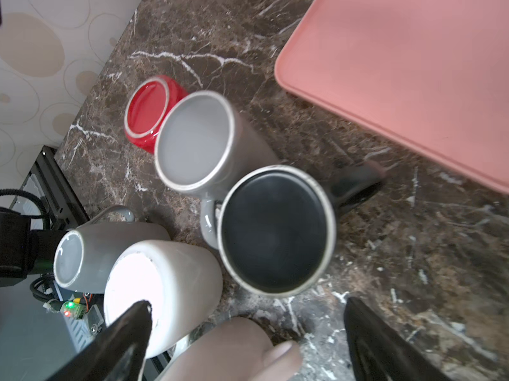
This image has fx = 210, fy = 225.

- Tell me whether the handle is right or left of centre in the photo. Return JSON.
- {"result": "right"}
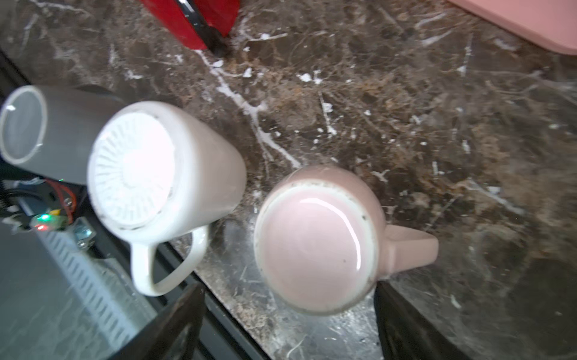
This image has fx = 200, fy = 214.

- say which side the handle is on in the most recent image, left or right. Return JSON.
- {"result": "left"}
